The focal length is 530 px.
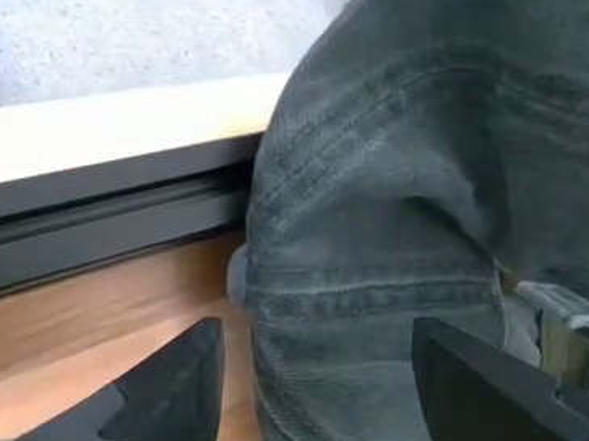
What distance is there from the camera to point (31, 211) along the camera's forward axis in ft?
0.326

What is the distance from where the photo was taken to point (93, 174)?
10.6 centimetres

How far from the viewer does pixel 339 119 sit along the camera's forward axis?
0.115m

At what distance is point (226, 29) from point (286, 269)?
114.6 centimetres

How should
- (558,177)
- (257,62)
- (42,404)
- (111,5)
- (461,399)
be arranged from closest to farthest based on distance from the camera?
1. (461,399)
2. (42,404)
3. (558,177)
4. (111,5)
5. (257,62)

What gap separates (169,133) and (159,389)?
0.068 meters

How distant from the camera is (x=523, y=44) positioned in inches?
4.50

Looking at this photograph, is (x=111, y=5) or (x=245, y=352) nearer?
(x=245, y=352)

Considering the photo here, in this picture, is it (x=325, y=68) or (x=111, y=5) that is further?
(x=111, y=5)

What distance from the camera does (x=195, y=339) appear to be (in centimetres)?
9.1

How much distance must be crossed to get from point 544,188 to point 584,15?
41 millimetres

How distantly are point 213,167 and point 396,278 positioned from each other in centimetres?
5.3

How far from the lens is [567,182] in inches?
4.95

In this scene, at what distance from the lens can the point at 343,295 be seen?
0.124 metres

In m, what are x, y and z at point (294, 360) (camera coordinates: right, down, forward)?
(0.000, 0.032, 0.118)

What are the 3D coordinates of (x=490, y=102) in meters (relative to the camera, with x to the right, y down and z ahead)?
(0.045, -0.027, 0.125)

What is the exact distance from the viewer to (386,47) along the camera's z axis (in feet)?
0.383

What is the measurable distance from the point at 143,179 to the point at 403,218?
0.207 ft

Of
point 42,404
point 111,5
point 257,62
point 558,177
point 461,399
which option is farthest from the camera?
point 257,62

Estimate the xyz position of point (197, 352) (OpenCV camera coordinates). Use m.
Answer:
(-0.016, 0.022, 0.085)

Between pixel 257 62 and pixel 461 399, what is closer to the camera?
pixel 461 399

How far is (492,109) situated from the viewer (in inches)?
4.96

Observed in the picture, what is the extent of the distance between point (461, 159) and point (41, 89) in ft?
3.195
